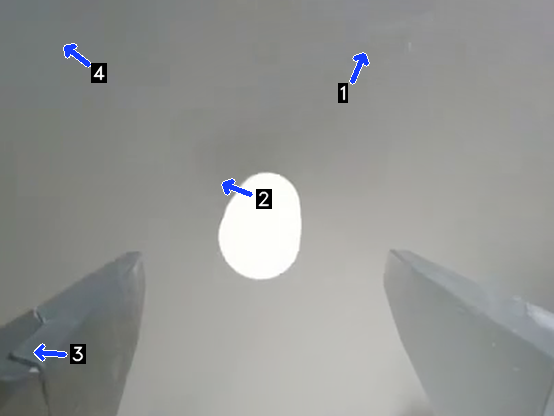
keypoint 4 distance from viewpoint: 0.215 m
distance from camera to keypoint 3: 0.059 m
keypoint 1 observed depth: 0.209 m
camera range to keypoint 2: 0.226 m
